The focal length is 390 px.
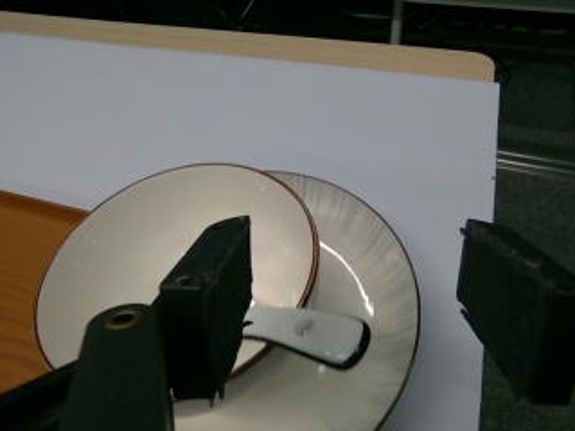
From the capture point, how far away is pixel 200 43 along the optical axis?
1.624 feet

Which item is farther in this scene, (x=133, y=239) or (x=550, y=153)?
(x=550, y=153)

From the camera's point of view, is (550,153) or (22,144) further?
(550,153)

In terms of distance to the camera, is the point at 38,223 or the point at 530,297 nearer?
the point at 530,297

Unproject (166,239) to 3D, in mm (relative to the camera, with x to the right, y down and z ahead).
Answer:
(-61, 12, 203)

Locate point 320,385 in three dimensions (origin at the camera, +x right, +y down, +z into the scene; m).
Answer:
(0.016, 0.082, 0.188)

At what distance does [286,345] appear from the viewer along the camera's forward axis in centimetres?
12.6

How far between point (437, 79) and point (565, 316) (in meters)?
0.346

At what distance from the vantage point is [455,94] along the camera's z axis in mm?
343

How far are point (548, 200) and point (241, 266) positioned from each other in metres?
1.337

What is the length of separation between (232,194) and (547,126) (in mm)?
1554

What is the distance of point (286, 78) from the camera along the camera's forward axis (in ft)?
1.268

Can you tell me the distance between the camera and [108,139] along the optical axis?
0.354 metres

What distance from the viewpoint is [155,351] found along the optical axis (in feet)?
0.196

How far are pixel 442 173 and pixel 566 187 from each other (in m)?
1.175

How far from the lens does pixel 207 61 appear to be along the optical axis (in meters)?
0.423

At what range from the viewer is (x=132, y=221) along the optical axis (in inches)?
7.75

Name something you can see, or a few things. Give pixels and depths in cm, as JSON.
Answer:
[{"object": "spoon", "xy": [311, 333], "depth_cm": 12.4}]
